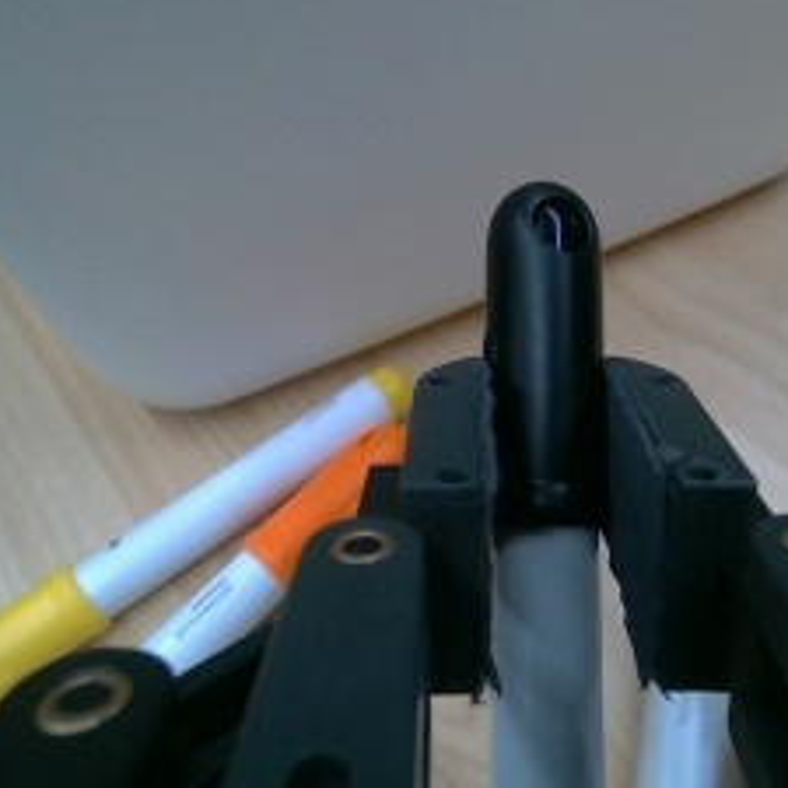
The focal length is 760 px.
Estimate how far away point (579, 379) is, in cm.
10.2
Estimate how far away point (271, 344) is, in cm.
19.0
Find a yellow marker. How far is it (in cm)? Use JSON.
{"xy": [134, 576], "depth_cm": 17.0}
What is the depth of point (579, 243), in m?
0.11
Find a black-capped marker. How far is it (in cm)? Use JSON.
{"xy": [544, 323], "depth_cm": 10.2}
